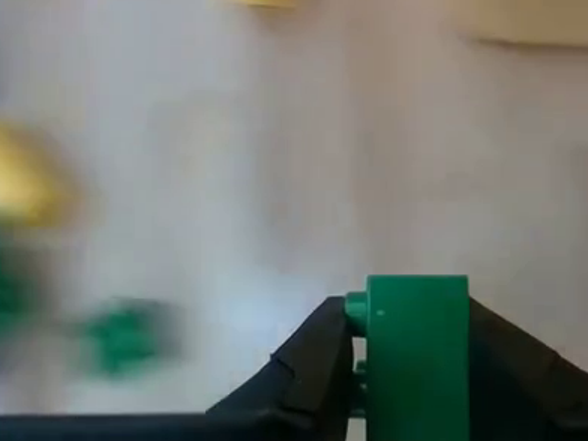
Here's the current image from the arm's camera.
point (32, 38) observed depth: 11.5 inches
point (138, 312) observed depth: 9.5 inches
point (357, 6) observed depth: 10.3 inches
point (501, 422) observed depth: 2.6 inches
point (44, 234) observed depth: 10.6 inches
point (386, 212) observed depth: 9.4 inches
